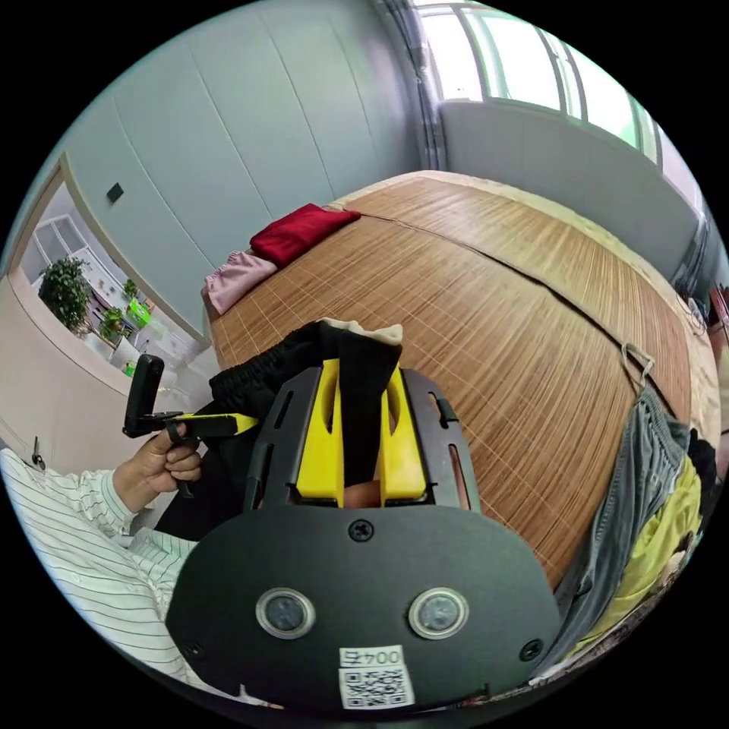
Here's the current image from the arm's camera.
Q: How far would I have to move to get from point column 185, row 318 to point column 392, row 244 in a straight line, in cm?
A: approximately 164.9 centimeters
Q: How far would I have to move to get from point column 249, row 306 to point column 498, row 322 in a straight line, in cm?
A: approximately 71.4 centimeters
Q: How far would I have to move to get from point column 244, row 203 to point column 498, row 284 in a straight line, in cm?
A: approximately 161.9 centimeters
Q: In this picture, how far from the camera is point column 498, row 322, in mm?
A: approximately 401 millimeters
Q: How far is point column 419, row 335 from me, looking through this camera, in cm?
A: approximately 42.6 centimeters
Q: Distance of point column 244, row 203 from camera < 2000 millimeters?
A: yes
